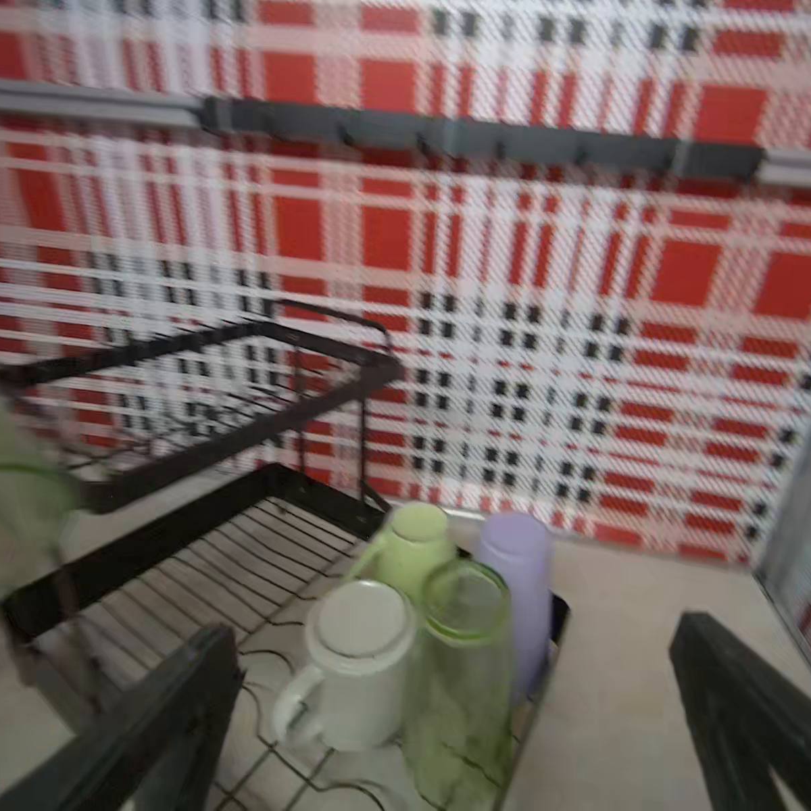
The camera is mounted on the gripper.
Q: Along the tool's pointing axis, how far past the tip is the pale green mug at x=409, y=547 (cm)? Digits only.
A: 23.8
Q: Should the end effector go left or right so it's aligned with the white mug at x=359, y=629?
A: left
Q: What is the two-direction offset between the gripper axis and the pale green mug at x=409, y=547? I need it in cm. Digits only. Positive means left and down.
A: (4.0, 19.8)
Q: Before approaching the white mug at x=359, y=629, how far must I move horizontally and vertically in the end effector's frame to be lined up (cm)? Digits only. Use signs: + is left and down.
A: (7.1, 20.7)
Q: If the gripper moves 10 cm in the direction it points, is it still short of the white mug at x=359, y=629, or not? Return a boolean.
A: true
